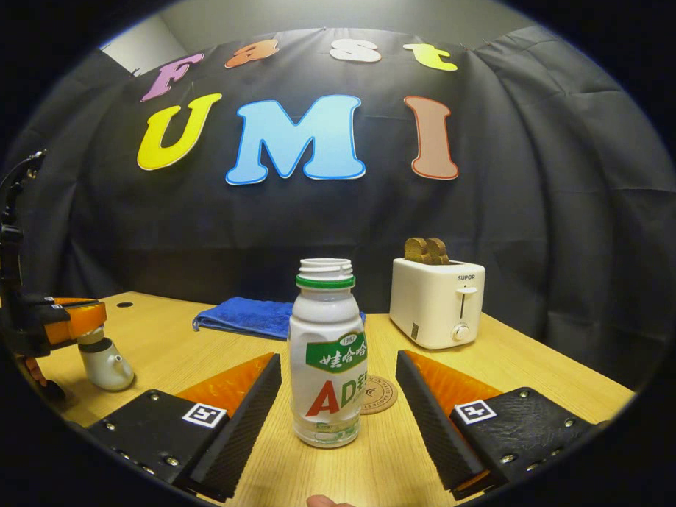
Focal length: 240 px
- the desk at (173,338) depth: 13 in
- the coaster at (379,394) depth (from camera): 9 in
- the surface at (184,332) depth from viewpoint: 14 in
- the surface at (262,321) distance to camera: 17 in
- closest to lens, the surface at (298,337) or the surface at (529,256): The surface at (298,337)
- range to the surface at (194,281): 22 in
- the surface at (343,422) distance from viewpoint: 6 in
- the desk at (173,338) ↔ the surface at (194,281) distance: 10 in
